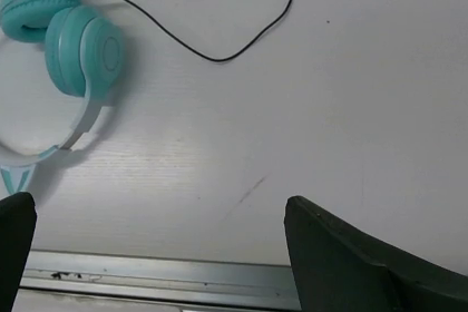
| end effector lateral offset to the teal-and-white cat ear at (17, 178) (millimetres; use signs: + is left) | +159 |
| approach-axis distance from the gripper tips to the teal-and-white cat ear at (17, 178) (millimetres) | 186 |
